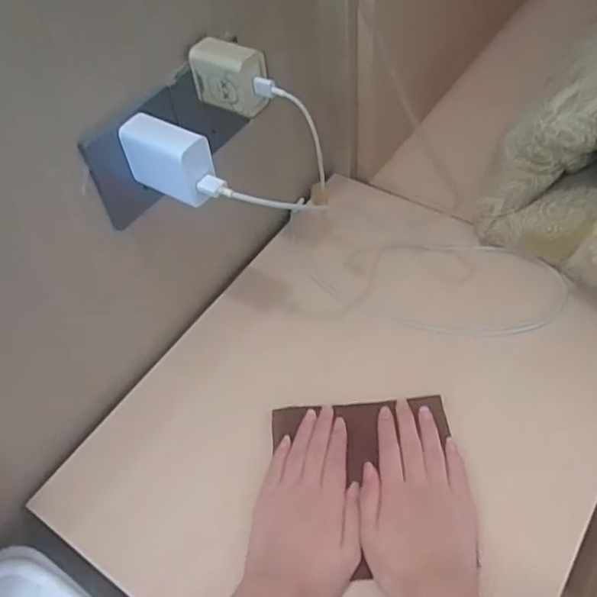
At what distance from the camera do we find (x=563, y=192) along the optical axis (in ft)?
1.913

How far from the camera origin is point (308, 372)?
1.857 feet

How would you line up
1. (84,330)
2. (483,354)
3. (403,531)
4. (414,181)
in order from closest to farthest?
(403,531), (84,330), (483,354), (414,181)

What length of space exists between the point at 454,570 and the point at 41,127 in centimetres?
40.6

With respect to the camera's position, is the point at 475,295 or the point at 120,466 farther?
the point at 475,295

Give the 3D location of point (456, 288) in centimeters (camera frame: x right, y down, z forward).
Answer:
(16.4, -1.1, 60.1)

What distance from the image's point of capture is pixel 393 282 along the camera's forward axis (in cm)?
61.6

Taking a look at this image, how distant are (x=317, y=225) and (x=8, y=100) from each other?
1.198 feet

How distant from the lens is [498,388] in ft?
1.791

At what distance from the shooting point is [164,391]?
54.8 cm

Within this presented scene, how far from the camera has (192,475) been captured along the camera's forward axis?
19.76 inches

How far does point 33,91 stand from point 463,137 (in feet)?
1.668

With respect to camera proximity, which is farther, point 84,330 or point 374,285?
point 374,285

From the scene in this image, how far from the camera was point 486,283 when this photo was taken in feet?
1.961

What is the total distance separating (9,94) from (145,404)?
11.44 inches

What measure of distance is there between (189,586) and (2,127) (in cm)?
35.7

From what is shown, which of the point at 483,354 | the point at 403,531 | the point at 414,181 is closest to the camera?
the point at 403,531

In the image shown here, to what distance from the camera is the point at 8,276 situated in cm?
40.1

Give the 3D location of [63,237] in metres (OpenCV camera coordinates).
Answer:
(-0.174, -0.045, 0.430)

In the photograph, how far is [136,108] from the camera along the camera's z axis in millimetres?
431

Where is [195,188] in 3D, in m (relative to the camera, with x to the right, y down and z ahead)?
(-0.075, -0.080, 0.422)

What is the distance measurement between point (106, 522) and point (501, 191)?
1.564 ft
